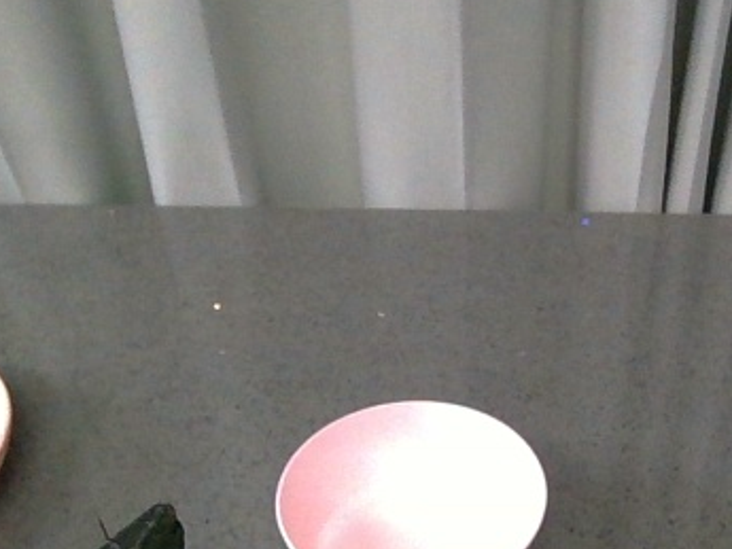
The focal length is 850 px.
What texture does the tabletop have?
Fine dark speckles
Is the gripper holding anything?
No object can be seen held by the gripper.
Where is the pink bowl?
The pink bowl is on the grey tabletop.
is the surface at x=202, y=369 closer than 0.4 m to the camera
Nope.
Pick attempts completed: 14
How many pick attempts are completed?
14 pick attempts are completed.
